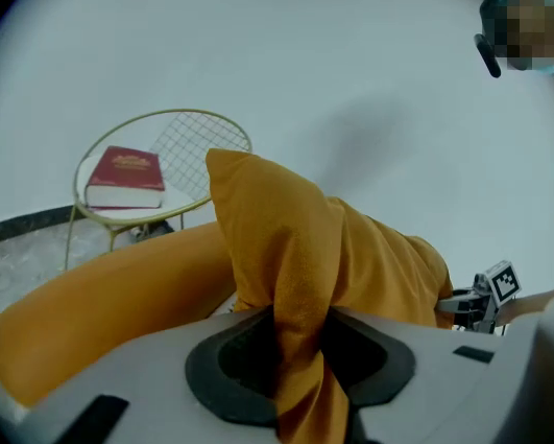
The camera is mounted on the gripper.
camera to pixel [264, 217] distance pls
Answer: Approximately 10.3 centimetres.
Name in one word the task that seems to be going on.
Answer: Tidying
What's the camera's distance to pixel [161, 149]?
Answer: Approximately 51.8 centimetres.
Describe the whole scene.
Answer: A piece of mustard-orange fabric is bunched up in front of a dark gripper, above a rounded orange surface that looks like part of a seat. Behind it, a thick red book lies on a small round table with a gold-coloured wire frame, against a pale wall. At the right, another gripper device with a black-and-white square marker is also at the fabric, and part of a person's head is visible in the top corner.
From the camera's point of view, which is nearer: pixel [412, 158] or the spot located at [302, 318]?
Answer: The spot located at [302, 318].
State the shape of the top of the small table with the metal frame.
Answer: Round
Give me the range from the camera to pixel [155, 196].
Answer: Approximately 29.6 centimetres.
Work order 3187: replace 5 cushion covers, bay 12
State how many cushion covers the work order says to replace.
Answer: The work order says to replace 5 cushion covers.
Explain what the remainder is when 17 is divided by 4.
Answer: The remainder is 1, because 4 times 4 is 16 and 17 is one more than that.
